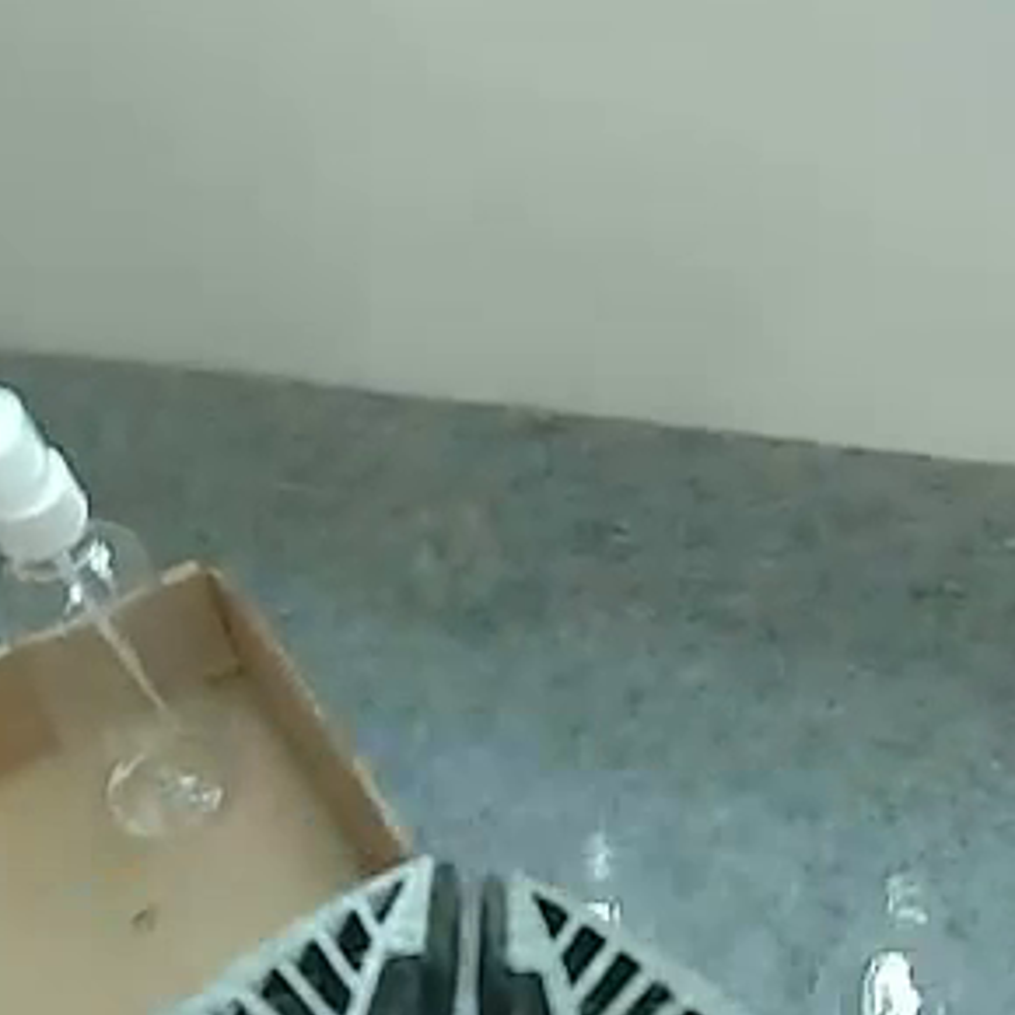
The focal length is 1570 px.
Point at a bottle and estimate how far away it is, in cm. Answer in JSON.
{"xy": [75, 568], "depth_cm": 38.3}
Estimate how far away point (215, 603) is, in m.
0.460
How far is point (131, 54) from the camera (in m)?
0.520
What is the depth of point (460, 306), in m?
0.542
